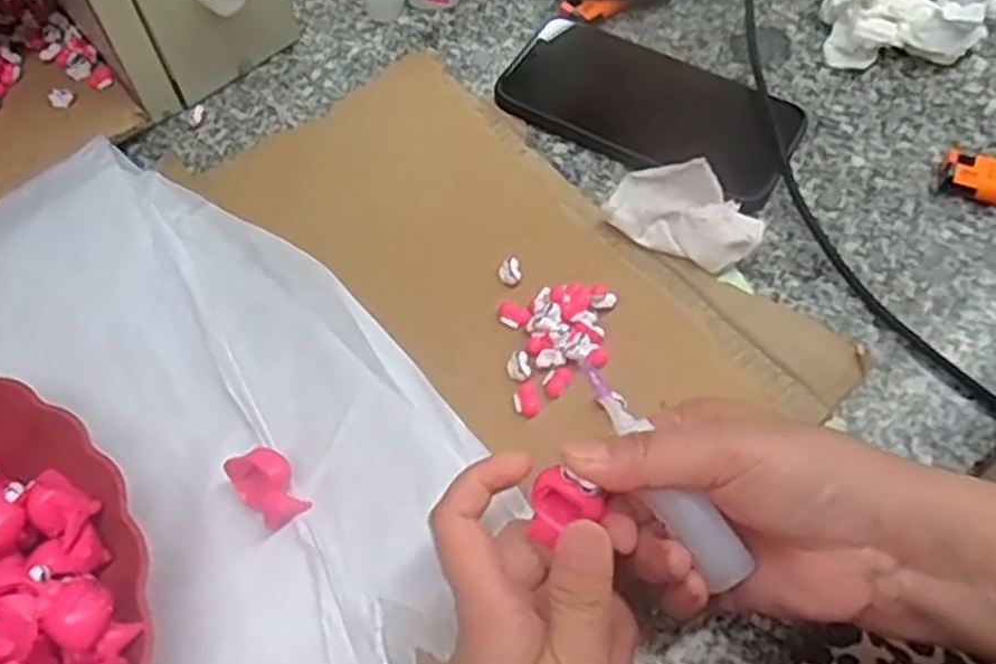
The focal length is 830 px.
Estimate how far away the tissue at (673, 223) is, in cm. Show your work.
Edges: (631, 171), (748, 256)
Physical size ≈ 7.2 cm
Size in pixels = √((748 - 631)² + (256 - 171)²) = 145 px
Distance from the camera = focal length × physical size / size in pixels = 830 × 7.2 / 145 = 41.2 cm
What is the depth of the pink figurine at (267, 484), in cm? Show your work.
Edges: (247, 452), (288, 523)
Physical size ≈ 3.4 cm
Size in pixels = √((288 - 247)² + (523 - 452)²) = 82 px
Distance from the camera = focal length × physical size / size in pixels = 830 × 3.4 / 82 = 34.4 cm
